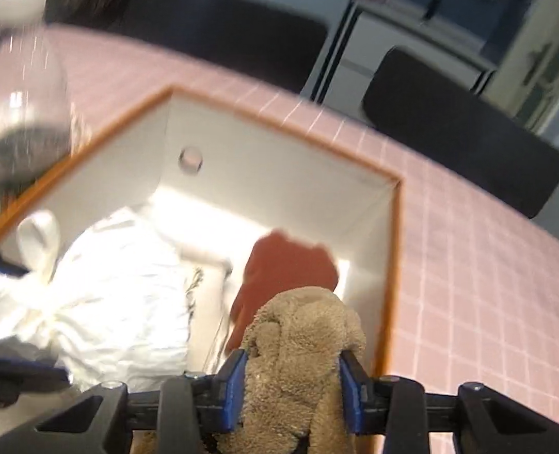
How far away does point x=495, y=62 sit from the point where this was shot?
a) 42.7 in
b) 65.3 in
b) 65.3 in
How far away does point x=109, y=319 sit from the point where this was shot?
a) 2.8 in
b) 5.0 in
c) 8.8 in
b) 5.0 in
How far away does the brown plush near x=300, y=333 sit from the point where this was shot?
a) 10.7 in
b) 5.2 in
b) 5.2 in
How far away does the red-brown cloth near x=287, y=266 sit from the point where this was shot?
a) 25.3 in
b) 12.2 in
b) 12.2 in
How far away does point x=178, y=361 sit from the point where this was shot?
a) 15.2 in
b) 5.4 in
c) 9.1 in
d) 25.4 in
b) 5.4 in
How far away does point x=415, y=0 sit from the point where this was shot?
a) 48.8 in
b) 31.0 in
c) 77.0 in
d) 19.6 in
c) 77.0 in
